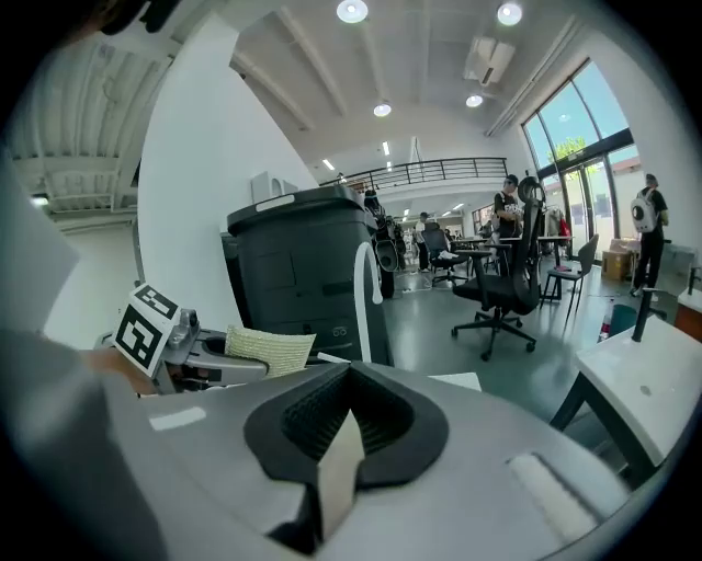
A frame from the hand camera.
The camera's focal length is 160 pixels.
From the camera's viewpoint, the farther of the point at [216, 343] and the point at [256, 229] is the point at [256, 229].
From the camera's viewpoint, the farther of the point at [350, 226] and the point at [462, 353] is the point at [462, 353].
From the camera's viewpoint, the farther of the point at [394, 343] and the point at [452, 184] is the point at [452, 184].
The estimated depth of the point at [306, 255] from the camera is 0.518m.
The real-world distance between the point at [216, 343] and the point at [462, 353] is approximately 1.386m.
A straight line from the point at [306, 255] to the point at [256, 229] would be 0.209m long.
